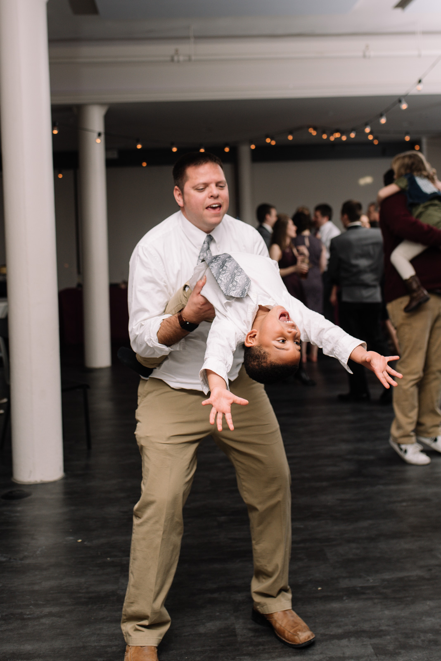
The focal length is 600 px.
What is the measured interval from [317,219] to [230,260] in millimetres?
6010

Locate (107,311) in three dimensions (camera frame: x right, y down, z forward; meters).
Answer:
(-1.38, -0.24, 7.33)

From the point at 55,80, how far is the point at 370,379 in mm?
5049

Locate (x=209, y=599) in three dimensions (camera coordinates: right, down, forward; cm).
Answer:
(-4, 94, 210)

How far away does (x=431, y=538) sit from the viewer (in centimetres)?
250

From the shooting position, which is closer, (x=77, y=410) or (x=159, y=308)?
(x=159, y=308)

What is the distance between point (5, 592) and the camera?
2.16 m

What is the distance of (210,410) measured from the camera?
1837 mm

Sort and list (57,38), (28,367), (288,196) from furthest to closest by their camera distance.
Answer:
(288,196)
(57,38)
(28,367)

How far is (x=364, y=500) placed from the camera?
2.92 metres

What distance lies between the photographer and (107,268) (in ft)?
24.0

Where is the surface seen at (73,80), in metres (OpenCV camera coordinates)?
(-1.77, -2.99, 7.17)

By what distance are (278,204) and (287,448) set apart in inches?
359

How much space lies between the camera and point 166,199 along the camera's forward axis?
1216cm

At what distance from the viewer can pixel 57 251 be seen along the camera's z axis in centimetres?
1212

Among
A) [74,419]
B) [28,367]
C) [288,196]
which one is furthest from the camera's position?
[288,196]

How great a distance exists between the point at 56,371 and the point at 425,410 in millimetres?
2128

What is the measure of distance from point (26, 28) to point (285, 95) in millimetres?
4890

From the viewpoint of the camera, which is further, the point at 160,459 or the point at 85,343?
the point at 85,343

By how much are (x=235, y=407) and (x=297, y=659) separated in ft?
2.47

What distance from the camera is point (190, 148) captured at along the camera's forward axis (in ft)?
37.1

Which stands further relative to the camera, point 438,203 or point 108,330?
point 108,330

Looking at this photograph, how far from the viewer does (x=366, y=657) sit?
68.8 inches
